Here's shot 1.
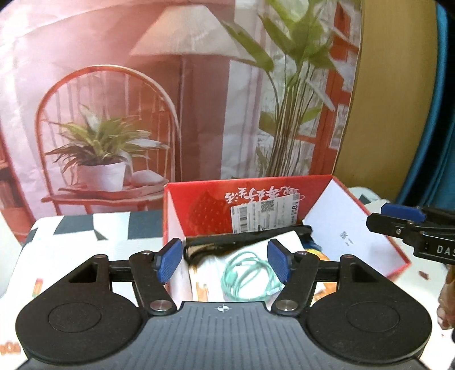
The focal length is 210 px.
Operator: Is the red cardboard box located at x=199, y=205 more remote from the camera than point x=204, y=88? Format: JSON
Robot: {"estimate": false}
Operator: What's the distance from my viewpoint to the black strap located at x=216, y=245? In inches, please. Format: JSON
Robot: {"estimate_in": 12.2}
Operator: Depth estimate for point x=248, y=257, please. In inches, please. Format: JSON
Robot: {"estimate_in": 11.6}
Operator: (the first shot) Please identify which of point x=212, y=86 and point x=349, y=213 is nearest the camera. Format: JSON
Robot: {"estimate": "point x=349, y=213"}
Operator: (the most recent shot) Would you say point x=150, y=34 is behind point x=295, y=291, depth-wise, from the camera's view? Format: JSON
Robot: {"estimate": true}
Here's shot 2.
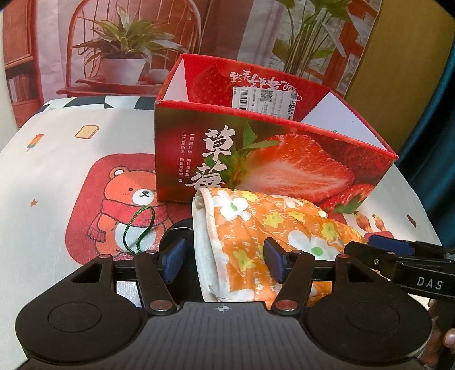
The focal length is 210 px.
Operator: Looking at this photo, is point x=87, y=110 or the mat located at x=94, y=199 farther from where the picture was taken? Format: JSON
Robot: {"estimate": "point x=87, y=110"}
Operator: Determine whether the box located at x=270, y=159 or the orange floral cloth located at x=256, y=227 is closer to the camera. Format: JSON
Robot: {"estimate": "orange floral cloth"}
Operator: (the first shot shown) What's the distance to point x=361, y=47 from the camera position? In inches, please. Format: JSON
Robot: {"estimate_in": 16.7}
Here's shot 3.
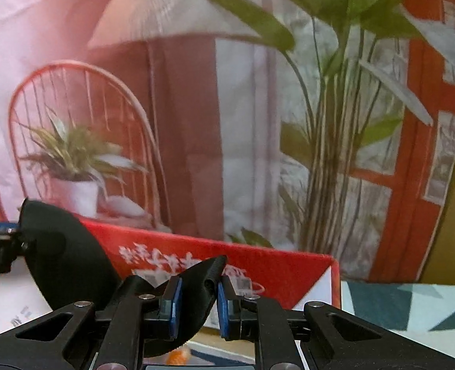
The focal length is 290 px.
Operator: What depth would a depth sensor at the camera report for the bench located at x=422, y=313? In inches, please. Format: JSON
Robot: {"estimate_in": 12.2}
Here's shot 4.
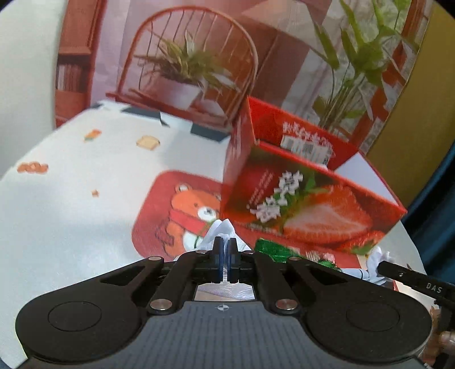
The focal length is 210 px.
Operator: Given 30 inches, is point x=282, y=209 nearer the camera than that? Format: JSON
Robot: {"estimate": true}
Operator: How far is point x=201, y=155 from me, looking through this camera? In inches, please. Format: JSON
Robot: {"estimate_in": 16.3}
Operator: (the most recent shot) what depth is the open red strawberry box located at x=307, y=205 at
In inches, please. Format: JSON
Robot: {"estimate_in": 10.6}
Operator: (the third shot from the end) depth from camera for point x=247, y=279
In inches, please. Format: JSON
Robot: {"estimate_in": 5.2}
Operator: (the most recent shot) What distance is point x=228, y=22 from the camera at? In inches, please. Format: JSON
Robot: {"estimate_in": 18.2}
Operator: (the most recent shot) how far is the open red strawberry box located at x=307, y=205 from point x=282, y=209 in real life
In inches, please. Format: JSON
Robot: {"estimate_in": 1.4}
